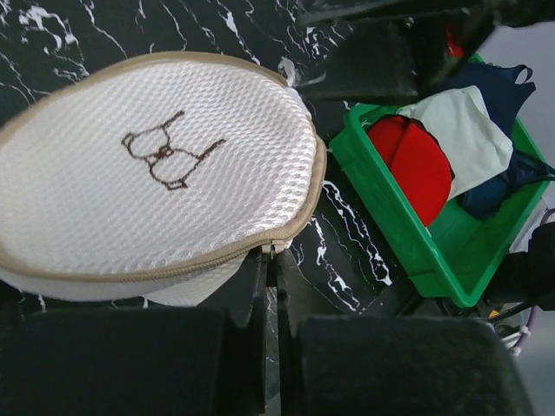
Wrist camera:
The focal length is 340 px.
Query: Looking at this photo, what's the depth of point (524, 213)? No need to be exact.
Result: 0.47 meters
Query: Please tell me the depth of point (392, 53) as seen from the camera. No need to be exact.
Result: 0.23 meters
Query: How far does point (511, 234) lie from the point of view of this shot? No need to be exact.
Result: 0.44 meters
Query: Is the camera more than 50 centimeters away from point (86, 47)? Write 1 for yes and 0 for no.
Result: 0
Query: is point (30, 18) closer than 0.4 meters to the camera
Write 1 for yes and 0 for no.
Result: 1
